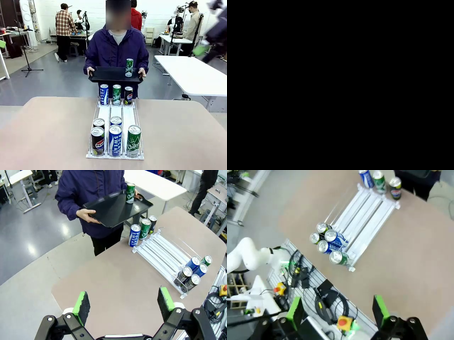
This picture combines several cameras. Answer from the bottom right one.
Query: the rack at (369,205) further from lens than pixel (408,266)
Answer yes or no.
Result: yes
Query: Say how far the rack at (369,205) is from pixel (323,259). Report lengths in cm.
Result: The 3D distance between the rack at (369,205) and pixel (323,259) comes to 35.8 centimeters.
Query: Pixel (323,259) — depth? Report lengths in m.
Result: The range from the camera to pixel (323,259) is 0.670 meters.
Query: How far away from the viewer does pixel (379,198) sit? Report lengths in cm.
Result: Pixel (379,198) appears at a camera distance of 56.1 centimeters.
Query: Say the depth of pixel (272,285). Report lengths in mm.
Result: Relative to the camera, pixel (272,285) sits at a depth of 1041 millimeters.
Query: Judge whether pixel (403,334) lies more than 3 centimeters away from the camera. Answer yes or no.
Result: yes
